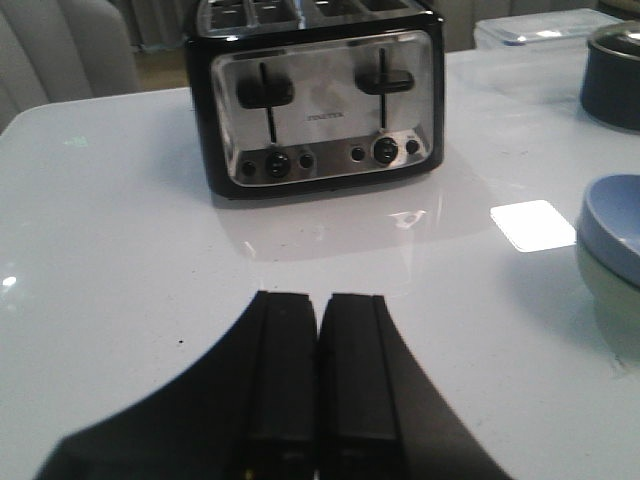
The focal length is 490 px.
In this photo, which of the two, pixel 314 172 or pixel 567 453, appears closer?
pixel 567 453

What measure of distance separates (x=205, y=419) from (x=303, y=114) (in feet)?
1.439

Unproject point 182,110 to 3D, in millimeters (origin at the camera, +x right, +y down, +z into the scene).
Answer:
(-221, -171, 785)

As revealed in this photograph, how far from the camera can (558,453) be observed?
0.288 metres

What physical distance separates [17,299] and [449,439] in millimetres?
460

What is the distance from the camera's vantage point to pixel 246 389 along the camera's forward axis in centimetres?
7.8

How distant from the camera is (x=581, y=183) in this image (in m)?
0.526

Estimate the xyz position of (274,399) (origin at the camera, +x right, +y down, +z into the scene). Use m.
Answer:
(-0.007, 0.029, 0.079)

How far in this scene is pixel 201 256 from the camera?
466 millimetres

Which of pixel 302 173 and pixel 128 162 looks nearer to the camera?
pixel 302 173

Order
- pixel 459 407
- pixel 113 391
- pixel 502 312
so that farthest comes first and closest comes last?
1. pixel 502 312
2. pixel 113 391
3. pixel 459 407

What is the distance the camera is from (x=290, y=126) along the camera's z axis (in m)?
0.494

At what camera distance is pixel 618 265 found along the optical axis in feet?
1.029

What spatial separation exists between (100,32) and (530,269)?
4.723 feet

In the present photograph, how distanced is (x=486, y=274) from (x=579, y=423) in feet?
0.462

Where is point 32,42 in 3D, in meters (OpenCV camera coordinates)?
(-0.809, -0.491, 1.386)

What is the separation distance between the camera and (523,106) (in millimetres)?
706

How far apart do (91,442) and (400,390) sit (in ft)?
0.154

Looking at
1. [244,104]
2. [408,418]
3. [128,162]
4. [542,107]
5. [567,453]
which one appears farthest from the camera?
[542,107]

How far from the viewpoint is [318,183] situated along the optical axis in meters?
0.520

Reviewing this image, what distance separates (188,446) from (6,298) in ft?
1.489

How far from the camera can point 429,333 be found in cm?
36.9

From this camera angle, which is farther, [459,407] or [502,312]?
[502,312]
